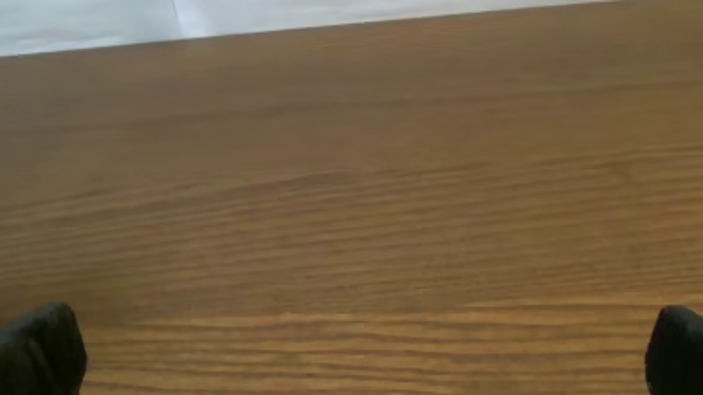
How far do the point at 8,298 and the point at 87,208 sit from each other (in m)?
0.081

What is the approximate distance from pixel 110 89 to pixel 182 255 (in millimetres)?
265

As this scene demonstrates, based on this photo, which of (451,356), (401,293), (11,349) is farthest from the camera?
(401,293)

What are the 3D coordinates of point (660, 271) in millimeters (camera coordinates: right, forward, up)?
(162, 309, -39)

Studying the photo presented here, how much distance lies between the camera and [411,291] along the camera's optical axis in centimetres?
32.0

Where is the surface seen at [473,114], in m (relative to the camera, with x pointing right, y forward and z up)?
(0.094, 0.449, 0.064)

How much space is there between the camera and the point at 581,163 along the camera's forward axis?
0.387 meters

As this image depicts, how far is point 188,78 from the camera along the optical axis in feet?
1.814

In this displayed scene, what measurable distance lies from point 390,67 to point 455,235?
8.84 inches

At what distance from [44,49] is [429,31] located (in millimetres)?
426

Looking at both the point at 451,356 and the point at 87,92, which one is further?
the point at 87,92

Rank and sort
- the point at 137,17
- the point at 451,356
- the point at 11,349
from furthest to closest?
the point at 137,17
the point at 451,356
the point at 11,349

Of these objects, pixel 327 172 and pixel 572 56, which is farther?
pixel 572 56

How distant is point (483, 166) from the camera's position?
39.6 cm

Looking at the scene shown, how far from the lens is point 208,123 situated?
48.3cm

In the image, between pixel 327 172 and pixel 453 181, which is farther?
pixel 327 172

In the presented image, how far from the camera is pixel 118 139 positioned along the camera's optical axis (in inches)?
18.89

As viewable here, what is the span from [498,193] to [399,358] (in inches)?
5.32

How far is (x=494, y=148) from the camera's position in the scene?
41.1 centimetres

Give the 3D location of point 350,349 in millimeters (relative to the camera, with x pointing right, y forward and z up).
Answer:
(0, 296, -74)

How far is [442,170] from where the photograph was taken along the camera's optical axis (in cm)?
40.0

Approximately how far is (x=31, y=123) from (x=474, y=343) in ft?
1.421

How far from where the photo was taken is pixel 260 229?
374 mm
